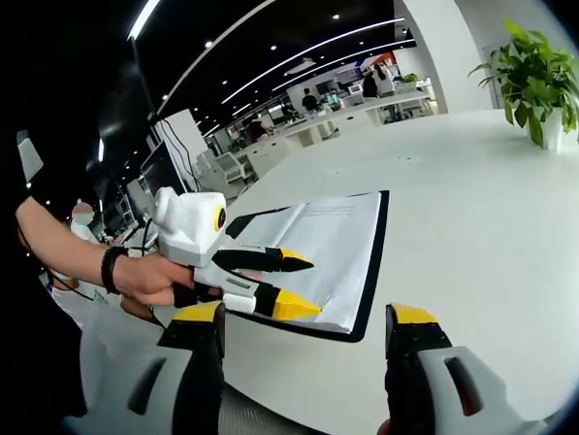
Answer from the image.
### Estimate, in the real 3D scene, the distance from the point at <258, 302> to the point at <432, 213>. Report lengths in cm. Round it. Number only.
29

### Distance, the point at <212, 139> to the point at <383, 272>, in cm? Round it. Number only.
587

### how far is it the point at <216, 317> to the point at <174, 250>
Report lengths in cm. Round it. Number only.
13

